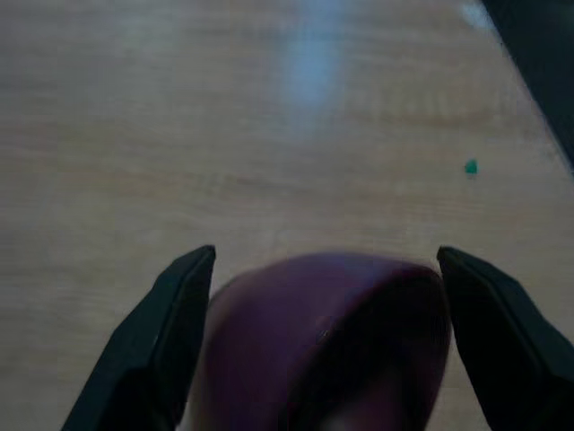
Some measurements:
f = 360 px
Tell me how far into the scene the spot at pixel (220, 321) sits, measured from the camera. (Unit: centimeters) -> Somewhere near 9.7cm.
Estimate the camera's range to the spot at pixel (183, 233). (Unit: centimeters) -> The spot at pixel (183, 233) sits about 19.9cm away.
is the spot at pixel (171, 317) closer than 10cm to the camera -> Yes.
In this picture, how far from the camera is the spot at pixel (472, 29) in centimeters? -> Estimated at 37.2cm.
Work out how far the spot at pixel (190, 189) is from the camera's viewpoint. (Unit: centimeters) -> The spot at pixel (190, 189) sits about 21.7cm away.
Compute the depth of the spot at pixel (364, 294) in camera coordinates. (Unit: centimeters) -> About 8.5cm.
